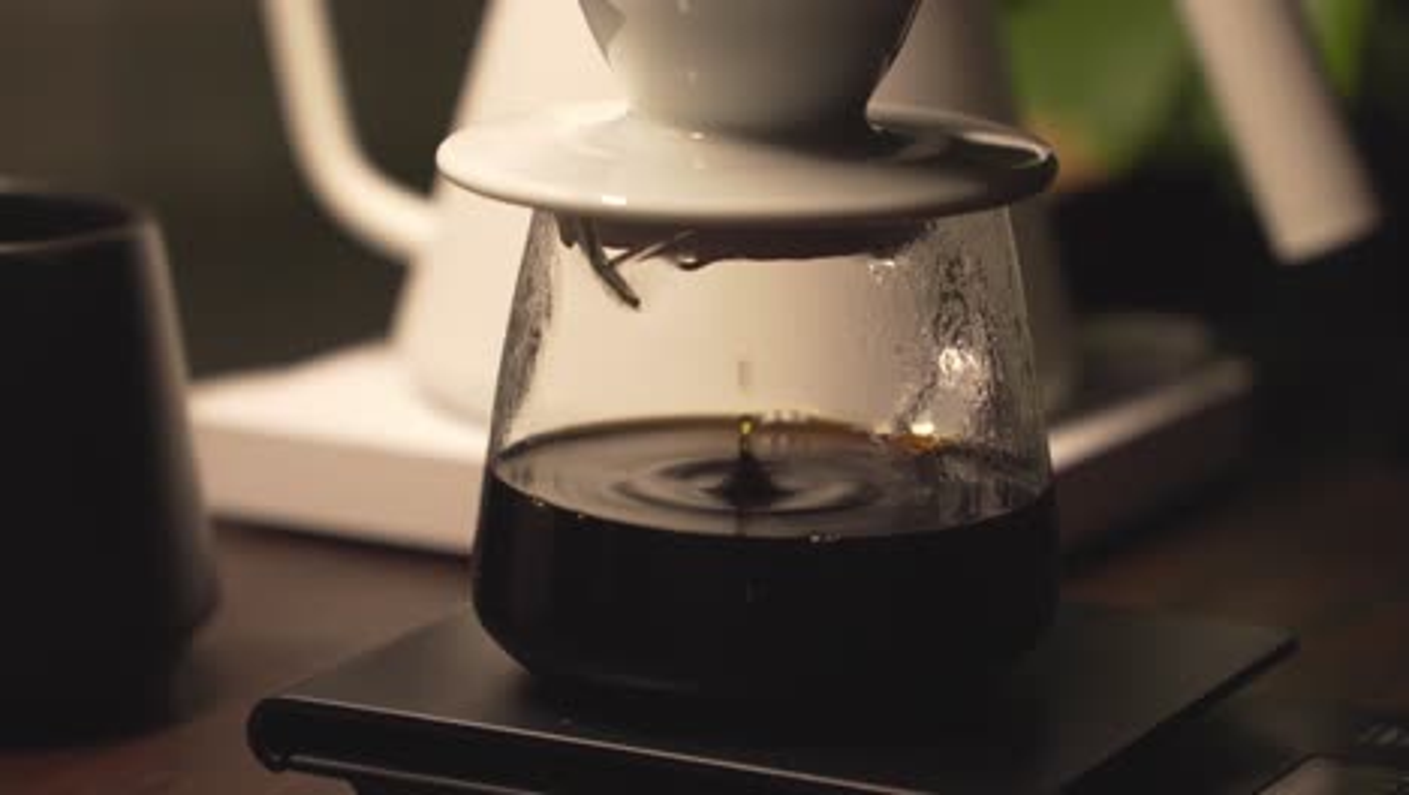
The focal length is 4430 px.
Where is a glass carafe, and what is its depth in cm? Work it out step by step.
Position in the image: (769, 459)
Endpoints: (486, 477), (1046, 447)
Size in the image = sqrt((1046 - 486)^2 + (477 - 447)^2) = 561 px
Real size: about 10.8 cm
Depth = focal length * real size / size in the image = 4430 * 10.8 / 561 = 85.3 cm
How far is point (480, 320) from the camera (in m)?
1.04
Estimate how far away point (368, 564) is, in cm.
105.3
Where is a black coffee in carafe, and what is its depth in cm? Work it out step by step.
Position in the image: (763, 555)
Endpoints: (480, 549), (1052, 567)
Size in the image = sqrt((1052 - 480)^2 + (567 - 549)^2) = 572 px
Real size: about 10.6 cm
Depth = focal length * real size / size in the image = 4430 * 10.6 / 572 = 82.1 cm
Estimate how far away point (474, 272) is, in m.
1.04
